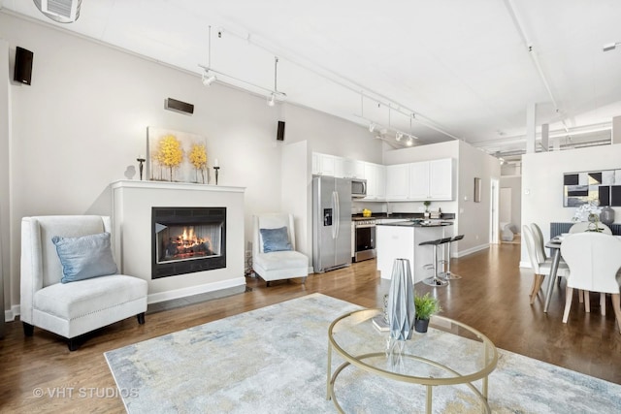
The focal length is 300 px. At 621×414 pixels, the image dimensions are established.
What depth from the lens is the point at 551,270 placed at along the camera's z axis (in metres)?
3.56

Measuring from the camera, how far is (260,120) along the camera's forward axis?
18.1 ft

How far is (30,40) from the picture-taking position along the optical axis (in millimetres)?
3287

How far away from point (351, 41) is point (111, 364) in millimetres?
4038

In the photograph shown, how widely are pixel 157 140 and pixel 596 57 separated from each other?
6.02 metres

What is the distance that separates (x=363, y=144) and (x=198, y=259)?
5091 millimetres

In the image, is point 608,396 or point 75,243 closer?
point 608,396

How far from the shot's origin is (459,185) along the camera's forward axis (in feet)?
23.1

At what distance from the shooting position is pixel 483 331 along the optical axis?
2924 mm

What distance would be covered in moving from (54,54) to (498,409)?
524 centimetres

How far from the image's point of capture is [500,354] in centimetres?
242

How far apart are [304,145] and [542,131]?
5398mm

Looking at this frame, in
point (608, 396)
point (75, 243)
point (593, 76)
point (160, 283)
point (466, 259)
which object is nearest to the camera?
point (608, 396)

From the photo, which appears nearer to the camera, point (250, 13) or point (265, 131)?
point (250, 13)

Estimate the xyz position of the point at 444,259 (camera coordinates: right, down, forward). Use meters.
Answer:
(2.65, 1.03, 5.92)

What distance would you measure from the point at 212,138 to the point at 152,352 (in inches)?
131

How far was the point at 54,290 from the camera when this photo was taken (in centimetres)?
266

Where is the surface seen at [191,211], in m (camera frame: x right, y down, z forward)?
(-1.60, 0.07, 4.05)

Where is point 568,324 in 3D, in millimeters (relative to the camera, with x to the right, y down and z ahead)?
(2659, 1212, 3102)

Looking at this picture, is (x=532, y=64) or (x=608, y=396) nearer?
(x=608, y=396)

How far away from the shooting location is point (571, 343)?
2643 mm

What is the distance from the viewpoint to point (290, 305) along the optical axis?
3598mm

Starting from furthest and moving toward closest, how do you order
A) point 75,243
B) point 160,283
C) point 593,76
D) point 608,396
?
point 593,76, point 160,283, point 75,243, point 608,396
